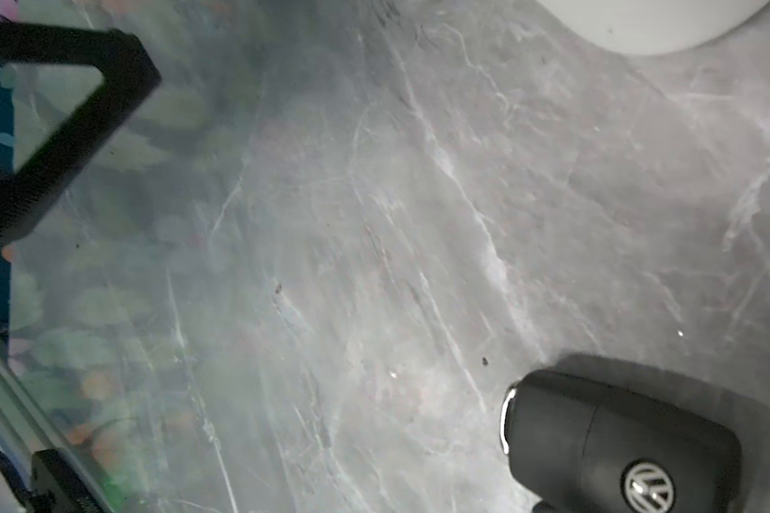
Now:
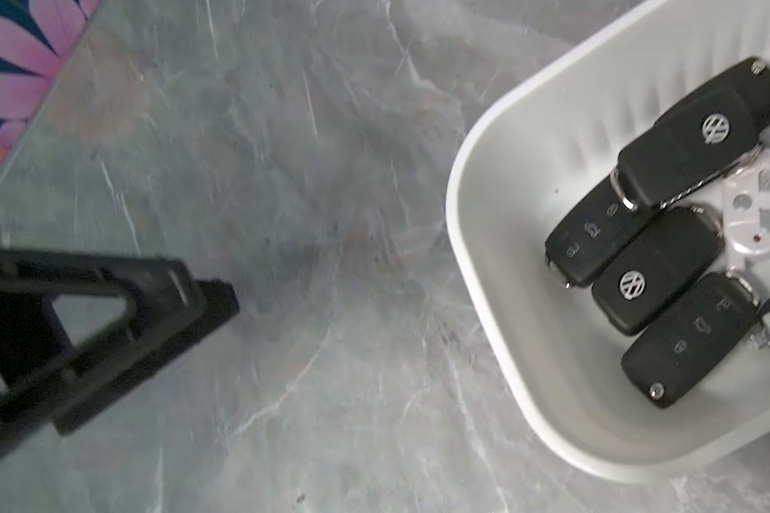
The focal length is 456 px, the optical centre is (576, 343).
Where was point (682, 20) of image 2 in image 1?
out of view
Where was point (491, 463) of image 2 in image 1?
[464, 181]
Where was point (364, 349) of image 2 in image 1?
[301, 78]
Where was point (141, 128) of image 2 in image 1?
out of view
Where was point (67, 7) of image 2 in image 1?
out of view
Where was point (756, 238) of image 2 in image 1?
out of view
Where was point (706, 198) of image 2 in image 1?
out of view
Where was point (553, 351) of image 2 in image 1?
out of view
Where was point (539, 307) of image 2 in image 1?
out of view
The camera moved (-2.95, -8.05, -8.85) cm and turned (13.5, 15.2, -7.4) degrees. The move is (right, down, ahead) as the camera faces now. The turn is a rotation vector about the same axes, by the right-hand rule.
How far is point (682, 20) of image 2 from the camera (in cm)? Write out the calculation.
Same point in image 1: out of view, so can't triangulate
Depth ~ 20.3 cm
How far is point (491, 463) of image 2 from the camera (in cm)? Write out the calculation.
Same point in image 1: (464, 181)
Lens distortion: small, but non-square pixels can throw off triangulation
Depth ~ 23.5 cm
